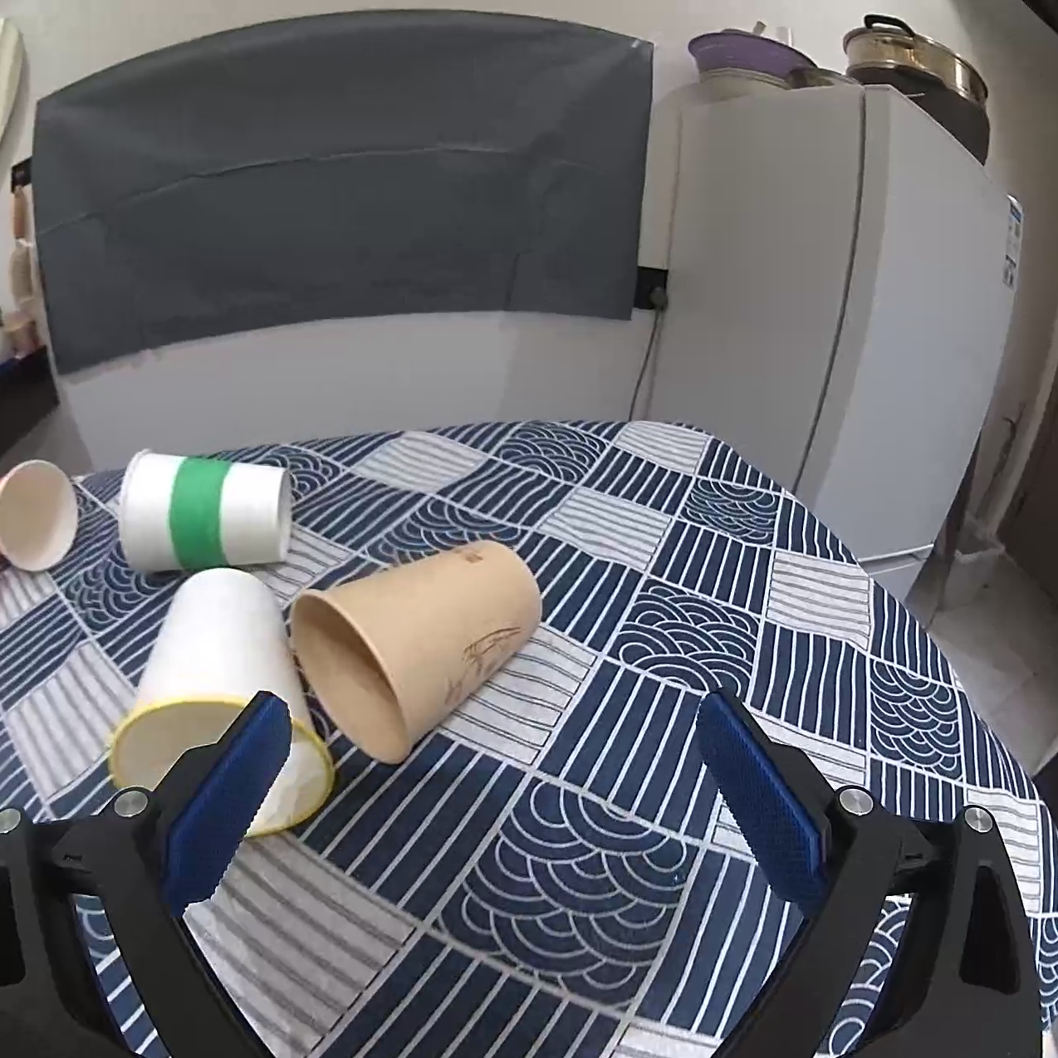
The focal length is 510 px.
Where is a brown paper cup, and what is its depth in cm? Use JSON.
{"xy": [395, 646], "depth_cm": 15.7}
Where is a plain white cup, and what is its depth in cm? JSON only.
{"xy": [220, 650], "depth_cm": 14.7}
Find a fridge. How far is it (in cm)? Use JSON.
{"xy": [847, 252], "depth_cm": 43.5}
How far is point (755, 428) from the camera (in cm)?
69.7
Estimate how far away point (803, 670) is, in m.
0.229
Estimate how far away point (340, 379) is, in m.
0.870
